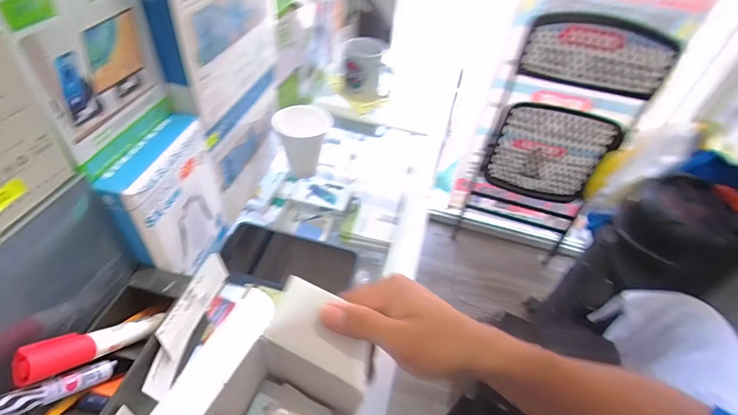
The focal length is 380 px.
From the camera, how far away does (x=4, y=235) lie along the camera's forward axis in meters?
0.225

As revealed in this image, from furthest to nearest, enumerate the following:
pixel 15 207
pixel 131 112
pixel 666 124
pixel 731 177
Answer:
1. pixel 666 124
2. pixel 731 177
3. pixel 131 112
4. pixel 15 207

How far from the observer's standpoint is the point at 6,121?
0.686ft

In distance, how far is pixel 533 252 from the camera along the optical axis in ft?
6.305

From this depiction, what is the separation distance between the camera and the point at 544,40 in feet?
3.821

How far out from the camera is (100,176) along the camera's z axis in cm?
28.9

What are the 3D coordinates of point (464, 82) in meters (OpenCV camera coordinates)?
(0.407, -0.532, 1.597)

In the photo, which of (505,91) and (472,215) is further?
(472,215)

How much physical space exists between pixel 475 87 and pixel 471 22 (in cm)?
24.5

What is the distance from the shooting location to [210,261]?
0.365 m

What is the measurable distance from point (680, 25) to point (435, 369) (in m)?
1.161

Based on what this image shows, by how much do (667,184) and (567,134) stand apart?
43.1cm

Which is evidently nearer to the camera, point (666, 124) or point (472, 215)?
point (666, 124)

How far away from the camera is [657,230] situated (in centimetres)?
94.5

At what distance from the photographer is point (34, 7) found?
213mm

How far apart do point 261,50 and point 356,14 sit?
45.8 centimetres

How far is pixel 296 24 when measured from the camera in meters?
0.543

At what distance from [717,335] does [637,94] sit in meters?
0.807

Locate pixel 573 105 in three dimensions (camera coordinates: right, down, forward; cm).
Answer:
(81.2, -40.5, 148.6)

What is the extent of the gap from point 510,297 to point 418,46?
122.3cm

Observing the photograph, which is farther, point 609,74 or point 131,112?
point 609,74

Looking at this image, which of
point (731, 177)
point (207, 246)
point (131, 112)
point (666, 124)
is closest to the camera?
point (131, 112)

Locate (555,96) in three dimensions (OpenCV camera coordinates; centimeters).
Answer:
(71.3, -42.4, 143.4)
